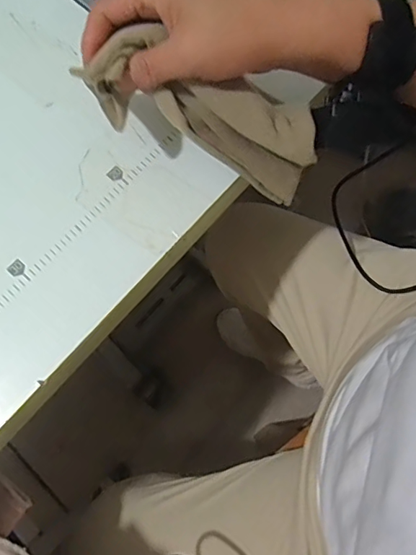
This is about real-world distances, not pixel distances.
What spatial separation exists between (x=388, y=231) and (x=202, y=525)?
0.745 metres

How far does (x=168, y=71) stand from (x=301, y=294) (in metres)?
0.367

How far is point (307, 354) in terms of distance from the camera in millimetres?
611

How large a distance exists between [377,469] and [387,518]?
0.106 ft

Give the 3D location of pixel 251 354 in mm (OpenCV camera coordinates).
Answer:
(90, 159, 1024)

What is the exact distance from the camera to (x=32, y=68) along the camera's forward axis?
0.408 metres

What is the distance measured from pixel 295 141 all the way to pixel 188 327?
2.736ft

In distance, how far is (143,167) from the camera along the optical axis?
0.386 m

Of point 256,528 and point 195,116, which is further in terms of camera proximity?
point 256,528

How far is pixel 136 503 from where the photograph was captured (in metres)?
0.568

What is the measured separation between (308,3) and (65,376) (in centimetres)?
40.0

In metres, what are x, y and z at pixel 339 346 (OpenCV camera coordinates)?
(0.150, 0.079, 0.559)

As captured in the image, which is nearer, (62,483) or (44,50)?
(44,50)

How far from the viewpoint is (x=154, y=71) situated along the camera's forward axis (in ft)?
0.979

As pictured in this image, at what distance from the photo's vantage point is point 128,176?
384 mm

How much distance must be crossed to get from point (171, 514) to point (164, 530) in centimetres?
1.6

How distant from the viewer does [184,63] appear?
11.48 inches

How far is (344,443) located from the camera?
0.375m

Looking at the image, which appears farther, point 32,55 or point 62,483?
point 62,483

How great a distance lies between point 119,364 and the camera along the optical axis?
994 millimetres

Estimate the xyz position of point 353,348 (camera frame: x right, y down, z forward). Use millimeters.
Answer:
(162, 79, 546)

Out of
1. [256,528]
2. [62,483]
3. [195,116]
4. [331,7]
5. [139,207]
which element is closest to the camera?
[331,7]

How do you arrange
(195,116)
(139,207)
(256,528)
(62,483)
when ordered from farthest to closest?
(62,483) > (256,528) > (139,207) > (195,116)
